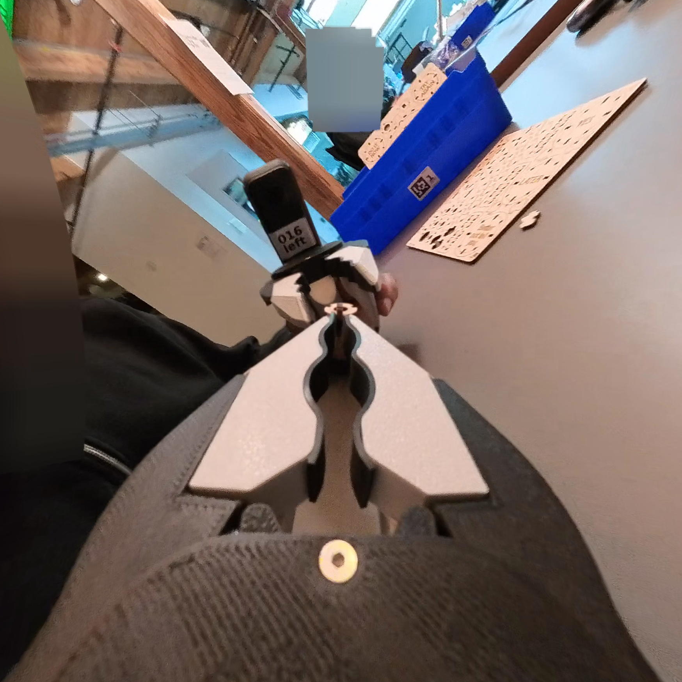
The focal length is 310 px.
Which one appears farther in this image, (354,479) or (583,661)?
(354,479)

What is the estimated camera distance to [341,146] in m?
2.03

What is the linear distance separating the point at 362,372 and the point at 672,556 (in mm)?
103

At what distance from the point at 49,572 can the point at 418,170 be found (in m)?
0.58

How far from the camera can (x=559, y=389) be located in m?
0.15

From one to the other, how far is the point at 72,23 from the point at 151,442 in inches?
179.78

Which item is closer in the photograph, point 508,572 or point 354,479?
point 508,572

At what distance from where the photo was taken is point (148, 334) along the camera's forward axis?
1.284 feet

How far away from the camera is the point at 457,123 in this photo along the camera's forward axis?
0.43 m

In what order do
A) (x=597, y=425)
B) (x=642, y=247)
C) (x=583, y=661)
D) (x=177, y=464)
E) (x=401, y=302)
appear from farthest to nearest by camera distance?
(x=401, y=302) > (x=642, y=247) > (x=597, y=425) > (x=177, y=464) > (x=583, y=661)

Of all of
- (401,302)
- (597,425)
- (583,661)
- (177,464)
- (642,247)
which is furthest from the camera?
(401,302)

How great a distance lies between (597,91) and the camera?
0.30 metres

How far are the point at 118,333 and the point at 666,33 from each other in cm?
60.5

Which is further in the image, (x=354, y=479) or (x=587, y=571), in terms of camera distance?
(x=354, y=479)

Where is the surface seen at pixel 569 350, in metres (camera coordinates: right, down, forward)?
(0.113, 0.005, 0.156)

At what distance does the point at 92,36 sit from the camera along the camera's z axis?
3.13 metres

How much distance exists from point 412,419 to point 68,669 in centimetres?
7.0

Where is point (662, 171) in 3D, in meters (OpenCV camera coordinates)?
(0.183, -0.096, 0.180)

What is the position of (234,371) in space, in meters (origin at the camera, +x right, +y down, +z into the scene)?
(-0.158, 0.046, 0.466)

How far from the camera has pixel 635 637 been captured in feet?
0.28

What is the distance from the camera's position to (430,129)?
43.7 centimetres

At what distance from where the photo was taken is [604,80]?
300 millimetres

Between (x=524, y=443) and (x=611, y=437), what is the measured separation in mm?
32
